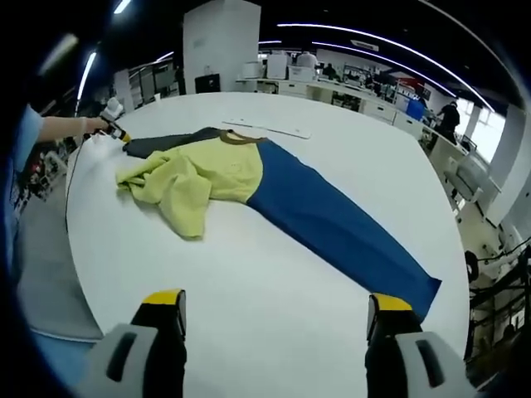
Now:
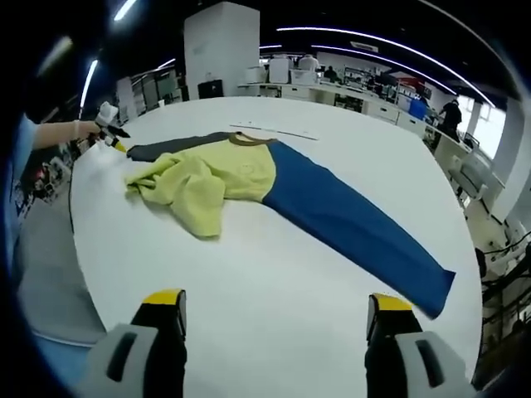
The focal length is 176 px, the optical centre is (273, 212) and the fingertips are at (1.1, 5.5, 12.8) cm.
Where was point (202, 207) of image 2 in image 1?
[188, 207]
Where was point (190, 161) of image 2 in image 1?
[179, 159]
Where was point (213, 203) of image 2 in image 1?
[198, 203]
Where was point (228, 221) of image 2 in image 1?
[212, 221]
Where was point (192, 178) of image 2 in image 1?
[179, 178]
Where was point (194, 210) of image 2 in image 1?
[179, 210]
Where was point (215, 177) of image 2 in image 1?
[201, 176]
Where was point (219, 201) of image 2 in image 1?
[204, 202]
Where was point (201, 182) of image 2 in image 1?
[187, 182]
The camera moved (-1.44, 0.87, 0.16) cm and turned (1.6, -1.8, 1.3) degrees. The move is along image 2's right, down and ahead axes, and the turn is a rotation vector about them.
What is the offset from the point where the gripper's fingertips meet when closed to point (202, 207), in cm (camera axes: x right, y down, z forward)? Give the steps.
Same point in image 1: (188, 207)
Lens distortion: small
Without the rotation = (188, 207) rotated by (-1.6, 1.8, -1.3) degrees = (195, 214)
Parallax in x = 195 - 202 = -7 px, too small to triangulate
Estimated depth ≈ 21.5 cm
Right of the camera ≈ -9.2 cm
Down from the camera ≈ -0.7 cm
Offset = (right, down, depth) - fingertips = (-9.2, -0.7, 21.5) - (1.1, 5.5, 12.8) = (-10.3, -6.2, 8.7) cm
Between the fingers? no
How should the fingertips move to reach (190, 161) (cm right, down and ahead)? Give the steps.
Same point in image 1: (179, 159)
Lens distortion: too large to triangulate
Estimated depth ≈ 23.5 cm
Right of the camera ≈ -12.5 cm
Down from the camera ≈ -7.8 cm
Offset = (right, down, depth) - fingertips = (-12.5, -7.8, 23.5) - (1.1, 5.5, 12.8) = (-13.6, -13.3, 10.7) cm
Between the fingers? no
